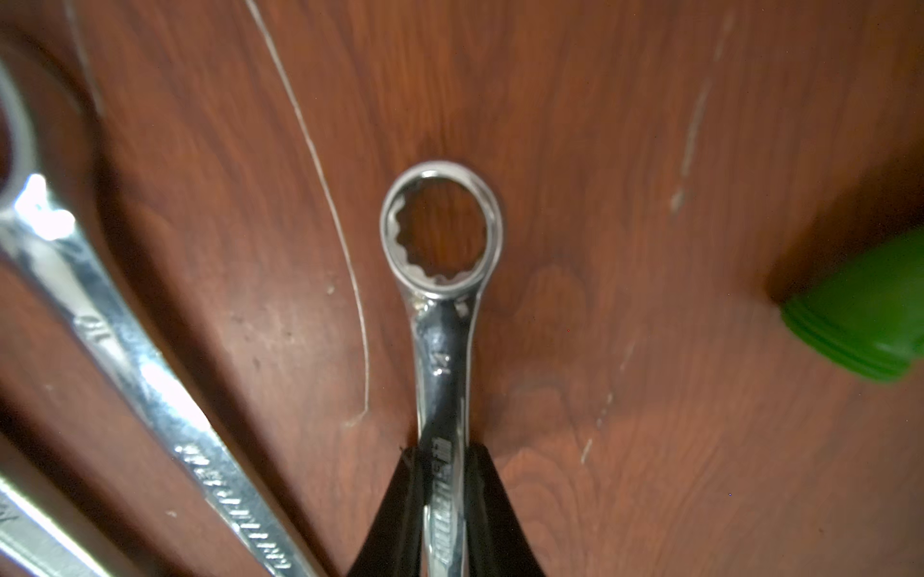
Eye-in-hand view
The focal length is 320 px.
Q1. Estimate the left/right move needed to align the gripper with the wrench @ (441, 301). Reply in plain English.
A1. Should be 0.3 cm to the left.

Q2. how far up or down should you move the gripper, in its own frame, to line up on the wrench @ (441, 301)? Reply in plain English.
A2. You need 5.5 cm up.

